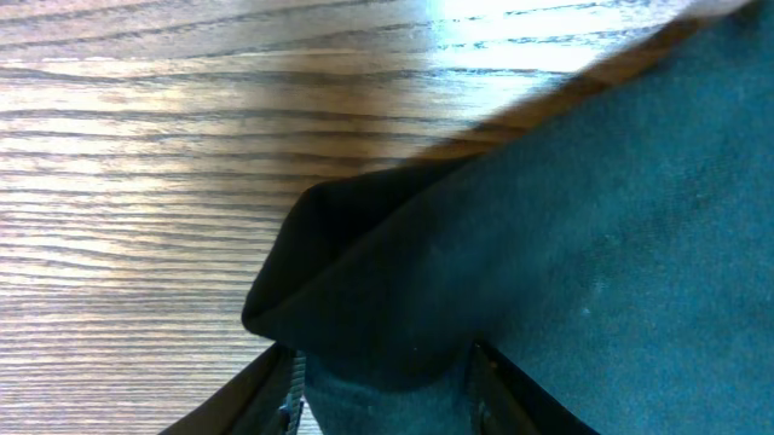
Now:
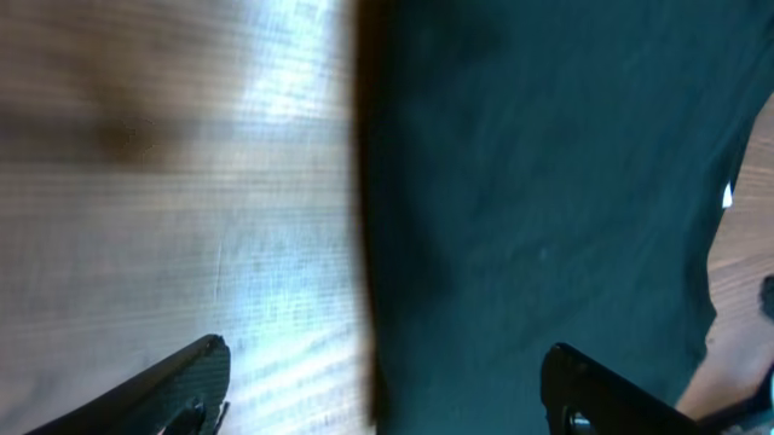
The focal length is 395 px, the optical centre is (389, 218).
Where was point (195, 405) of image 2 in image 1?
on the gripper
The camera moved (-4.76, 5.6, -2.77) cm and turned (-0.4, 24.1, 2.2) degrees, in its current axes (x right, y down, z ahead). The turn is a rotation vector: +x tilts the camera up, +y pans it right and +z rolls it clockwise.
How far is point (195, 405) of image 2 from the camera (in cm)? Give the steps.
Match in image 1: it moves with the camera, so can't triangulate
Depth ≈ 8.1 cm
